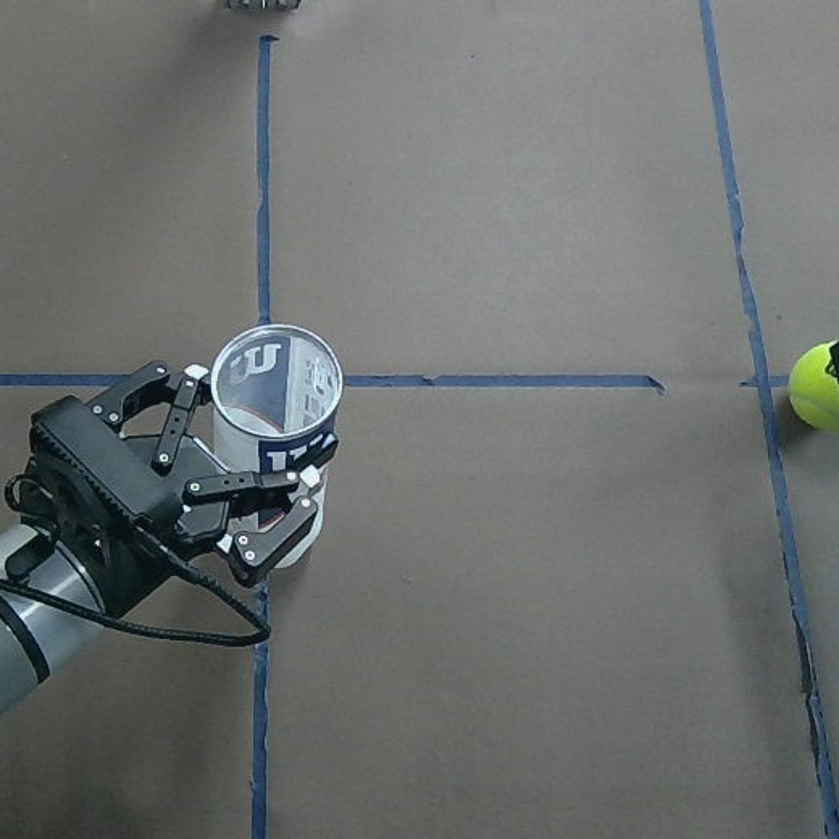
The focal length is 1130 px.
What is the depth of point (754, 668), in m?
0.819
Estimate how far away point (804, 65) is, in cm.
101.8
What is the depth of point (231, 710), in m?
0.801
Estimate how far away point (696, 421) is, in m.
0.893
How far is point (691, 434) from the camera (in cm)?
88.6
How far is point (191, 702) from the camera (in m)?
0.807
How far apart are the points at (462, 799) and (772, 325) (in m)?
0.467
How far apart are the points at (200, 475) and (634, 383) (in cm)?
42.2
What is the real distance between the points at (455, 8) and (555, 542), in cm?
51.9
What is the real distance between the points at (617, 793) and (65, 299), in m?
0.572
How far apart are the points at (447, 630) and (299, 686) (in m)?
0.116
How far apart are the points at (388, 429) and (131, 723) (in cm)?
29.8
